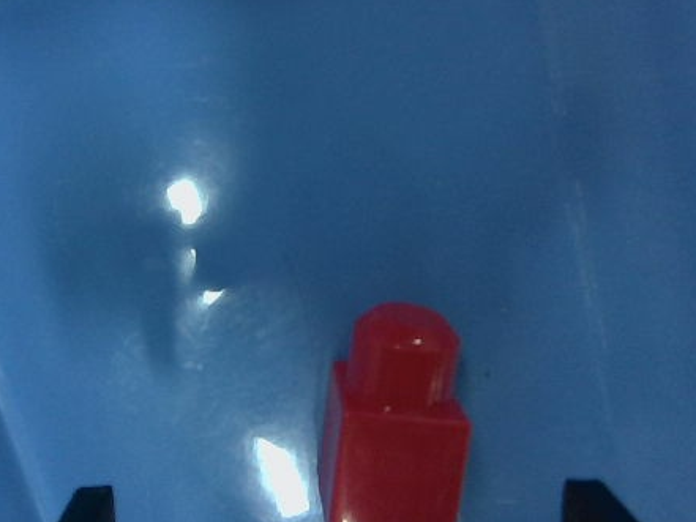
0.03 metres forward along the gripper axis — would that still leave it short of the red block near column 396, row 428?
Nope
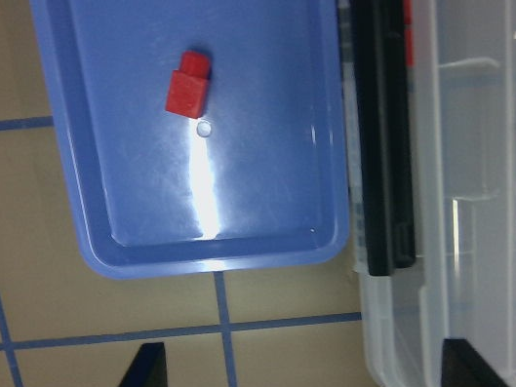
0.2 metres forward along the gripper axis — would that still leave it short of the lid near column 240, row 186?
Yep
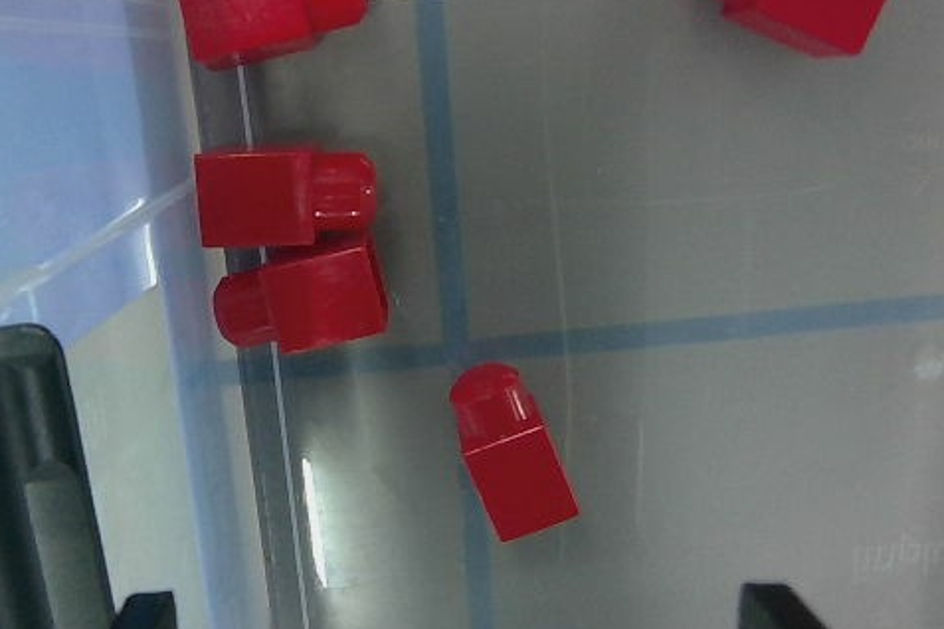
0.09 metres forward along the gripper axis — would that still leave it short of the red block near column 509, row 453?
Yep
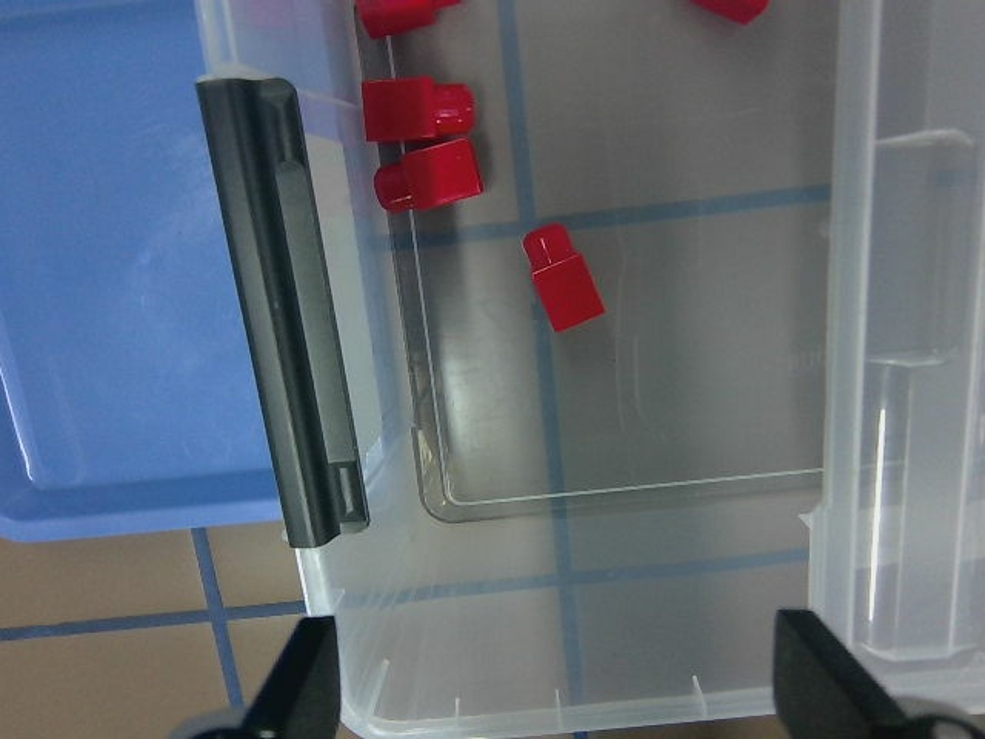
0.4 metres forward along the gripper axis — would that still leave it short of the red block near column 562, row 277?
Nope
